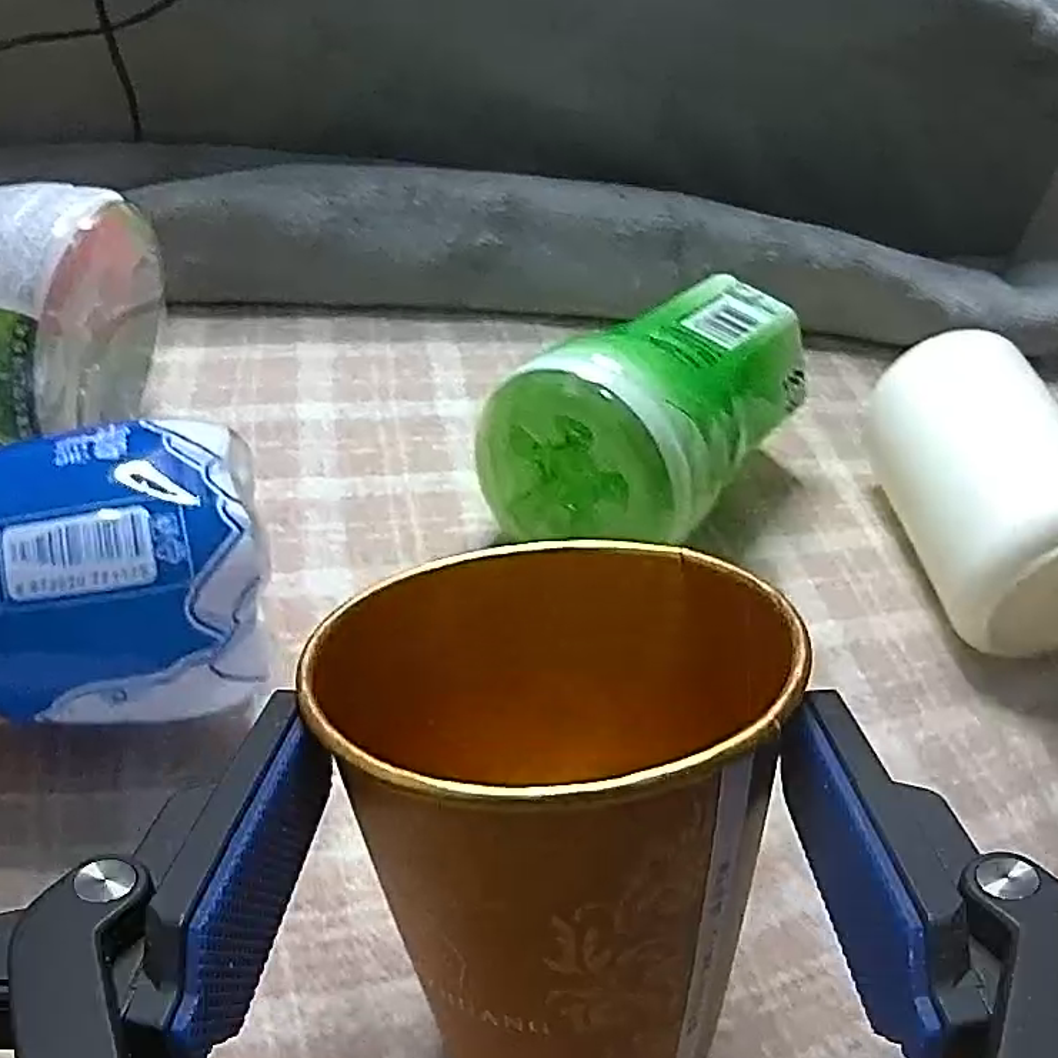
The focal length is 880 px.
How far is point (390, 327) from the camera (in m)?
0.339
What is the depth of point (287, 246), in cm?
31.6
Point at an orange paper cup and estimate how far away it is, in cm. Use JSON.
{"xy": [554, 724], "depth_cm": 15.3}
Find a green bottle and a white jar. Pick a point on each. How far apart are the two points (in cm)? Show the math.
Green bottle: at (617, 434), depth ≈ 21.9 cm
White jar: at (1021, 530), depth ≈ 22.9 cm
Offset across the image ≈ 12.2 cm
Depth offset = 22.9 − 21.9 = 1.0 cm
Straight-line distance = √(offset across the image² + depth offset²) = √(12.2² + 1.0²) = 12.2 cm
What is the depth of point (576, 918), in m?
0.095
